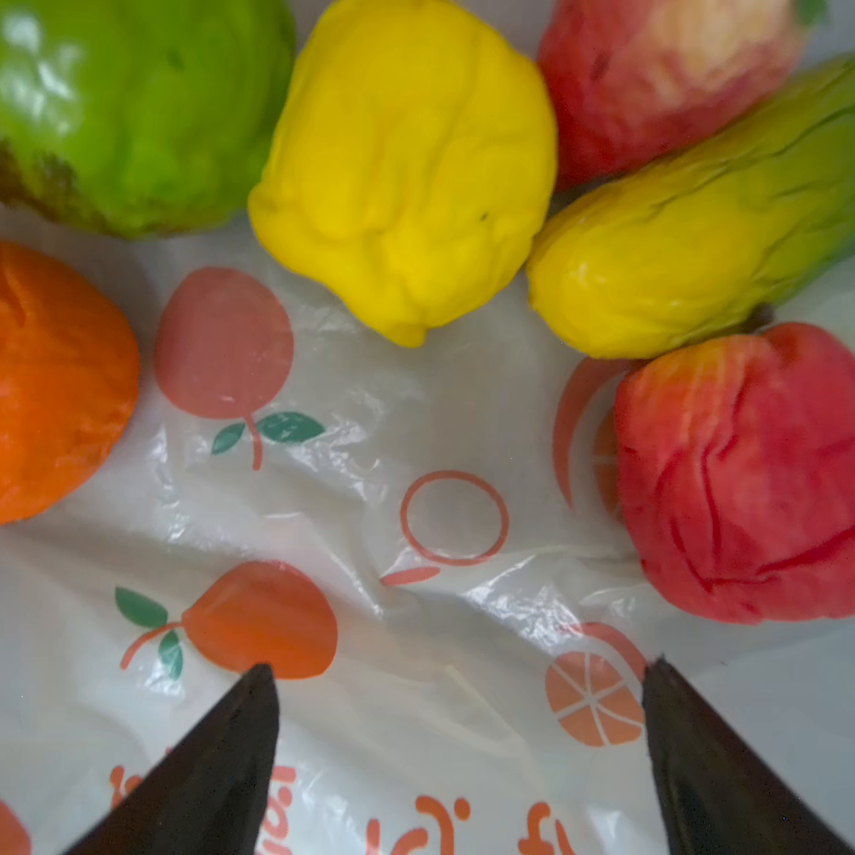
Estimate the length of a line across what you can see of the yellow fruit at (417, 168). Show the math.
Real span ≈ 5.8 cm
Endpoints: (288, 91), (532, 237)
Span in pixels = √((532 − 288)² + (237 − 91)²) = 284 px
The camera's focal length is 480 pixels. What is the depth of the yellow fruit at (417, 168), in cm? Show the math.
Depth = focal length × real span ÷ span in pixels = 480 × 5.8 ÷ 284 = 9.8 cm
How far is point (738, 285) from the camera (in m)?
0.12
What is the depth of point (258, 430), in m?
0.15
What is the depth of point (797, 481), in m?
0.10
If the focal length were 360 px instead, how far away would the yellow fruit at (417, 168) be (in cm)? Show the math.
Depth = focal length × real span ÷ span in pixels = 360 × 5.8 ÷ 284 = 7.4 cm
